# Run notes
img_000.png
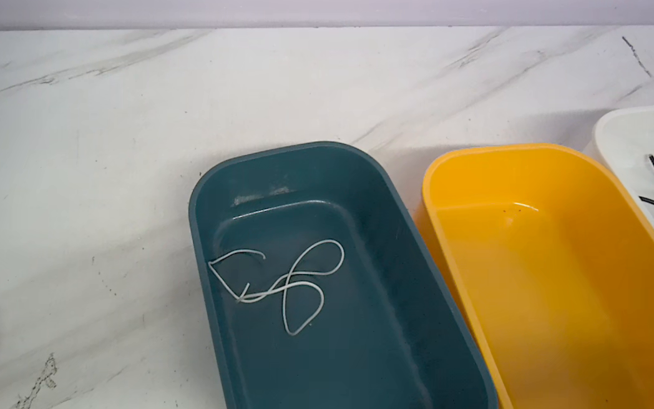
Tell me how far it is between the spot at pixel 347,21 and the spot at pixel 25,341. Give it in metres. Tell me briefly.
roughly 0.526 m
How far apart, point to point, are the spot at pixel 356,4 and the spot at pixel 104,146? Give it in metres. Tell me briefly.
Approximately 0.368 m.
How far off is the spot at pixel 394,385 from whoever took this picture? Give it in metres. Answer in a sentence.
I'd estimate 0.328 m.
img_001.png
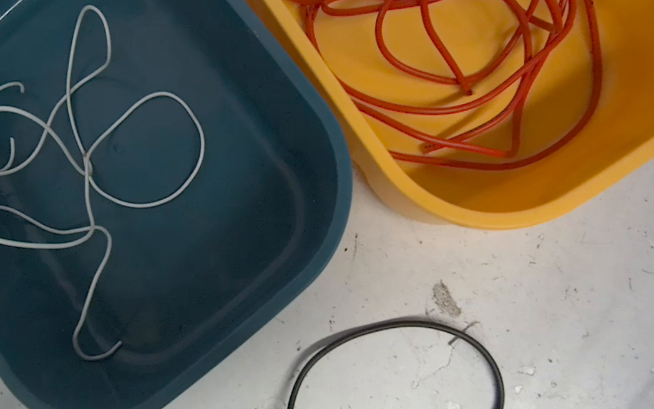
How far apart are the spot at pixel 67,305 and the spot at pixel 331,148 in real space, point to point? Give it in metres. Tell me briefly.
Around 0.156 m.
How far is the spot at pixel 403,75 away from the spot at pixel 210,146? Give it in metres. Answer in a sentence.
That's roughly 0.110 m.
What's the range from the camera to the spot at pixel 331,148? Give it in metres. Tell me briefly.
0.169 m.
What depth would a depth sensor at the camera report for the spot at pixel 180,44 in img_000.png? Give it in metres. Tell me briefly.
0.507 m from the camera.
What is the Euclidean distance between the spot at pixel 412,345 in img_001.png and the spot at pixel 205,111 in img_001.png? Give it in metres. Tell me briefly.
Looks like 0.159 m.
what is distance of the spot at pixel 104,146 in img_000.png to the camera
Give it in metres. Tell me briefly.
0.404 m, roughly.
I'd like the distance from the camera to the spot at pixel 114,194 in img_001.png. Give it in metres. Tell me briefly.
Around 0.217 m.
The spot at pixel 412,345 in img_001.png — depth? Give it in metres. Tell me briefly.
About 0.223 m from the camera.
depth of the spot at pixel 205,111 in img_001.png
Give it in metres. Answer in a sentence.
Its depth is about 0.230 m.
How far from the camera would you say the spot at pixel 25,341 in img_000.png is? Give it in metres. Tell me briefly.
Maybe 0.287 m.
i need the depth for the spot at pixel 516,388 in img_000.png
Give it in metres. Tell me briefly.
0.349 m or so.
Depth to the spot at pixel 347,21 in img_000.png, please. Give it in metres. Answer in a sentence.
That's 0.604 m.
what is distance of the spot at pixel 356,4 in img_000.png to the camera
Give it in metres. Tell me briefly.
About 0.588 m.
